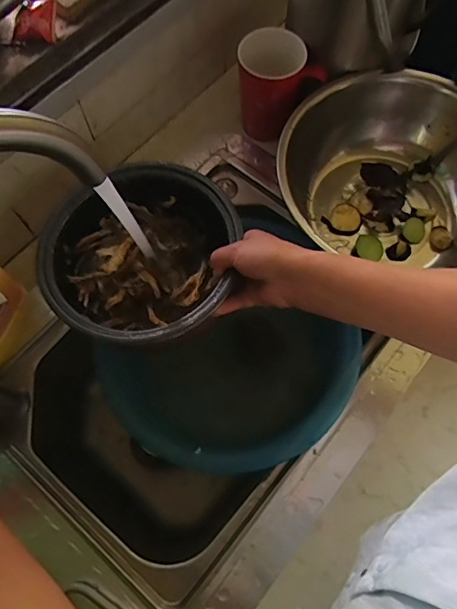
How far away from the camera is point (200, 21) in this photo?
59.0 cm

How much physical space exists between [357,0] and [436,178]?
242 mm

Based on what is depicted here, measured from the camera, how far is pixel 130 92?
0.560m

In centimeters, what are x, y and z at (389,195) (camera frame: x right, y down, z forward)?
(21.0, -14.2, 59.4)

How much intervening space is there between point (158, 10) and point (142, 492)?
60.0 cm

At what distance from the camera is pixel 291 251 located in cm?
39.3

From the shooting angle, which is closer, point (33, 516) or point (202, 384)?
point (33, 516)

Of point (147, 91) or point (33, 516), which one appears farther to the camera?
point (147, 91)

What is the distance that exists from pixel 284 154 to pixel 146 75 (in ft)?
0.678

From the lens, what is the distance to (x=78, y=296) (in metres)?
0.495

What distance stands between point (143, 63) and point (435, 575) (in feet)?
1.874

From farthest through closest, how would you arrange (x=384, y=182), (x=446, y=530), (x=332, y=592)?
(x=384, y=182)
(x=332, y=592)
(x=446, y=530)

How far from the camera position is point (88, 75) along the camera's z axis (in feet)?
1.625

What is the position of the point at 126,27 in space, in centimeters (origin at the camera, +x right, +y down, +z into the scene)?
(-11.5, -31.0, 51.2)

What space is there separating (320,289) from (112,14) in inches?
15.67

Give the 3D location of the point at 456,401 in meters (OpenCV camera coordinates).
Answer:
(0.258, 0.110, 0.519)

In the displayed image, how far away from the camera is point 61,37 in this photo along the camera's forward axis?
513mm

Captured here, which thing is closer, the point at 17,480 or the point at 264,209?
the point at 17,480

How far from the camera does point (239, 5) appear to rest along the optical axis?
0.628m

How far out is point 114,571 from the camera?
45.8 centimetres

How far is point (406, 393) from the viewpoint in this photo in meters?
0.522

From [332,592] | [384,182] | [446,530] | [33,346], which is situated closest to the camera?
[446,530]
